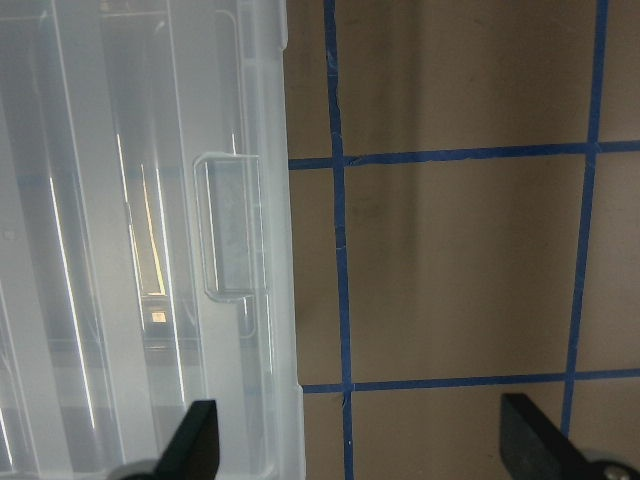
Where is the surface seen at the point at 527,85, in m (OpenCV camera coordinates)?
(0.185, -0.139, 0.419)

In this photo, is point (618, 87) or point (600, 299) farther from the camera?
point (600, 299)

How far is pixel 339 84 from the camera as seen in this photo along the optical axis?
41.8cm

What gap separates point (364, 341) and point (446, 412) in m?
0.12

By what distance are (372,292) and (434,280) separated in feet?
0.21

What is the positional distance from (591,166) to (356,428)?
1.173 ft

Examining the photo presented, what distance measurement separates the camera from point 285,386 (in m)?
0.30

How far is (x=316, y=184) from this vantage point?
44.0cm

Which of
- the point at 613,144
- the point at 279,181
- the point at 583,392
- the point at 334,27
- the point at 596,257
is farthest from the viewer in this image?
the point at 583,392

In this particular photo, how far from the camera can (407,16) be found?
404 mm

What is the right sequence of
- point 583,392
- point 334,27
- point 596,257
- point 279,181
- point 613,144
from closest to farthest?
1. point 279,181
2. point 334,27
3. point 613,144
4. point 596,257
5. point 583,392

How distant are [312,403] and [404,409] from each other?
10.0 centimetres

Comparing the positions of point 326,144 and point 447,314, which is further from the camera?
point 447,314

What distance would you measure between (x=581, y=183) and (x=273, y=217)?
1.063 feet

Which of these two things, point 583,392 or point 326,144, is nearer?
point 326,144

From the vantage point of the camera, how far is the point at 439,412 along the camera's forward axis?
50.5 centimetres

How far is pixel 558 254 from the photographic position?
0.46 m

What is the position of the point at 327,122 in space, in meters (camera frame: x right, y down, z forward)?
(0.005, -0.108, 0.426)

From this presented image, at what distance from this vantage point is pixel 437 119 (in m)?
0.43

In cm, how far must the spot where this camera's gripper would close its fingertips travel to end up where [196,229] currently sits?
29.3

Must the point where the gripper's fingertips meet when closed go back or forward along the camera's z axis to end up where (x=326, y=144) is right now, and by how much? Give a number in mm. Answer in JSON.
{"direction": "forward", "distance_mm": 271}

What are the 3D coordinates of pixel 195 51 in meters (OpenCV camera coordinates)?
(-0.106, -0.159, 0.391)

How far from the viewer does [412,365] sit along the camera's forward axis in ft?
1.61

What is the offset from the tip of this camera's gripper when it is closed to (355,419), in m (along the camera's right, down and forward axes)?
(0.025, 0.138, 0.346)

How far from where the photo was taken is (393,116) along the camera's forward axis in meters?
0.42

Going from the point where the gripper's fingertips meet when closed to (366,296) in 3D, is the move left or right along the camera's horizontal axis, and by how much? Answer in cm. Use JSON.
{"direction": "right", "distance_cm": 3.3}

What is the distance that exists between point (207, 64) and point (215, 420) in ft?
1.07
